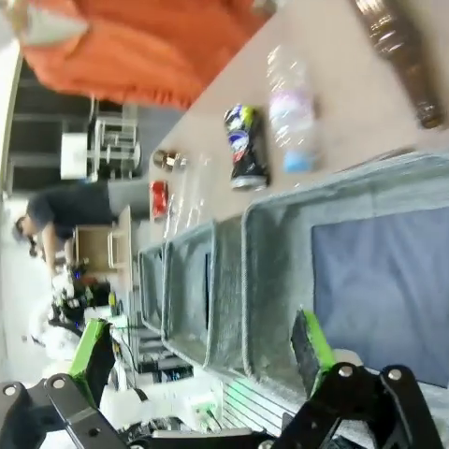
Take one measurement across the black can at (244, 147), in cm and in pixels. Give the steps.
Actual size ≈ 5.9 cm
Opposite edges: (230, 149), (266, 145)
Apparent size = √((266 - 230)² + (149 - 145)²) = 36 px
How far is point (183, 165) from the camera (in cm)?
86.7
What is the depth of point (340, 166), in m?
0.369
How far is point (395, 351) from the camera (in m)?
0.278
